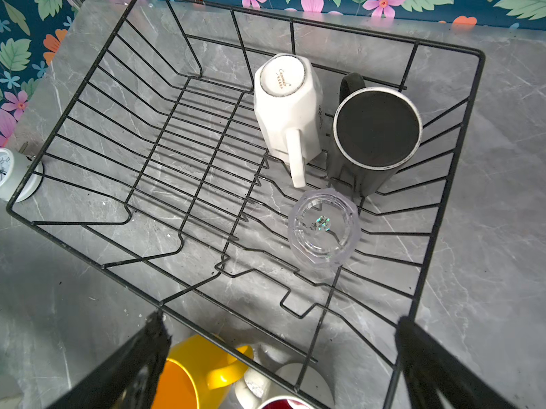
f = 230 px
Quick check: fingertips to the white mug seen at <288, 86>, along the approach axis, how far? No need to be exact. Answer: 18 centimeters
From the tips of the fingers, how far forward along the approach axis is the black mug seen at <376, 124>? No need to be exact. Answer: 16 centimeters
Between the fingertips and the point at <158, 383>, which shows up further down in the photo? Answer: the point at <158, 383>
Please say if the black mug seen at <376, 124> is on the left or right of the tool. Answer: right
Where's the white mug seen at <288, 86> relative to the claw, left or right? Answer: right
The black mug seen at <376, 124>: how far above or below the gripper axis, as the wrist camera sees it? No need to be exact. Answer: 5 centimeters up
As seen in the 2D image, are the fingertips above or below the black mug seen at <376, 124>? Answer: below
